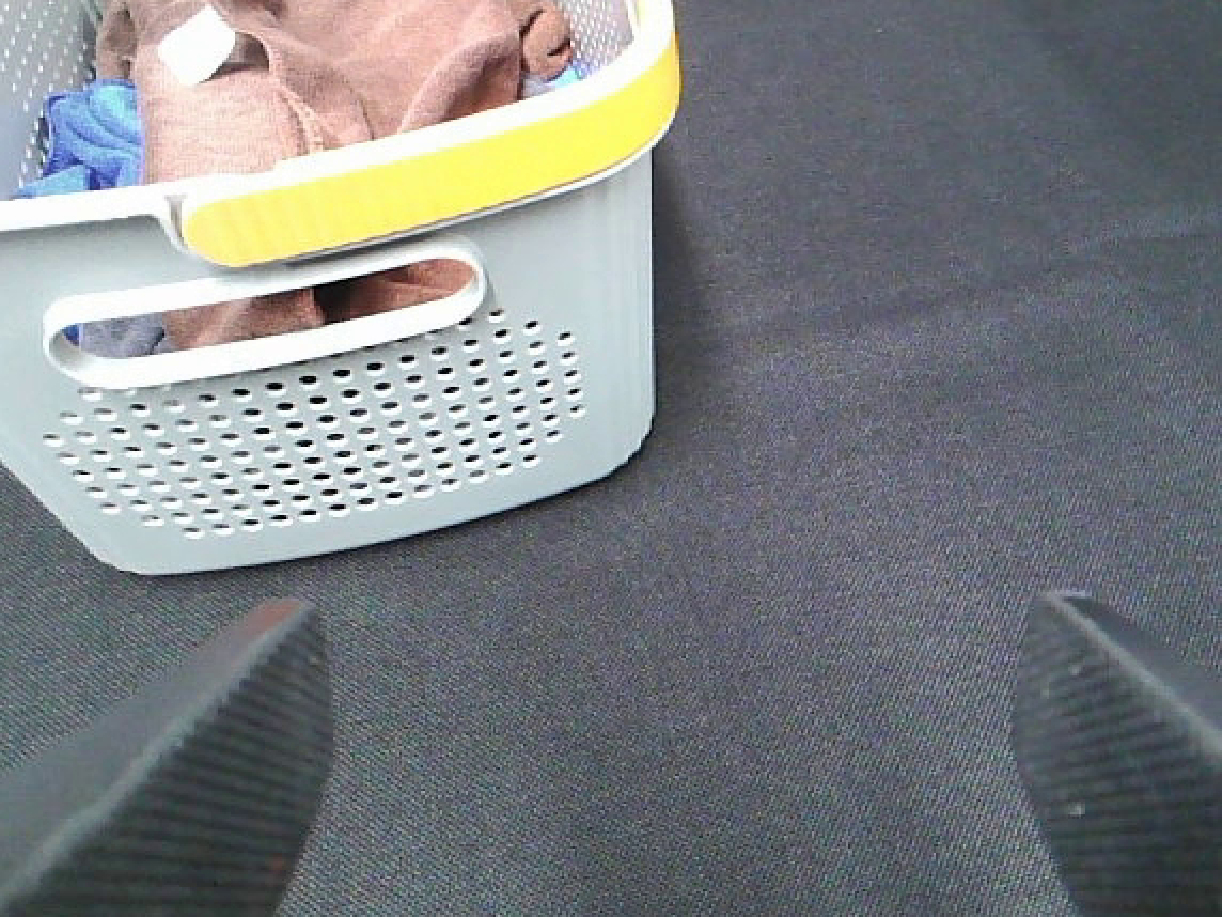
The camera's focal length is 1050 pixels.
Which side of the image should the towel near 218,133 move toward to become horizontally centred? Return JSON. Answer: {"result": "right"}
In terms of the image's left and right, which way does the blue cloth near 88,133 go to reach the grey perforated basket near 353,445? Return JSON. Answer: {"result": "right"}
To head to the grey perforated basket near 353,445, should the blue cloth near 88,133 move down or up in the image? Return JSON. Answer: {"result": "down"}
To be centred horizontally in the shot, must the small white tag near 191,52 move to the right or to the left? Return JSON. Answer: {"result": "right"}
